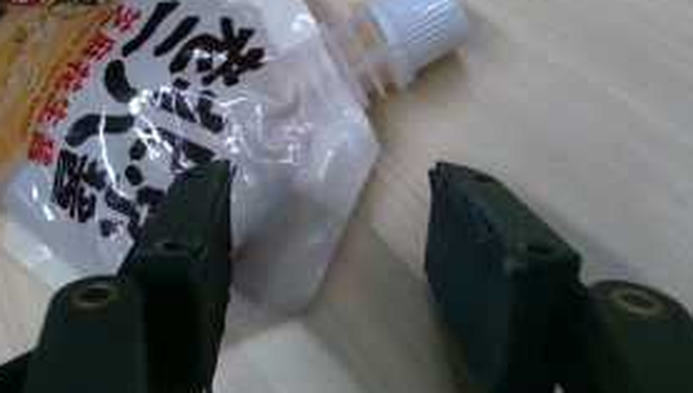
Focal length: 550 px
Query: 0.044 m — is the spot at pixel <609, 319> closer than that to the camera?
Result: no
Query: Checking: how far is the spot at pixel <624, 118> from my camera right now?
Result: 114 mm
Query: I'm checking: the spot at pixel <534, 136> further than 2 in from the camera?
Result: yes
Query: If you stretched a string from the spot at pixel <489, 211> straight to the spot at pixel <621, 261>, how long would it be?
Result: 43 mm
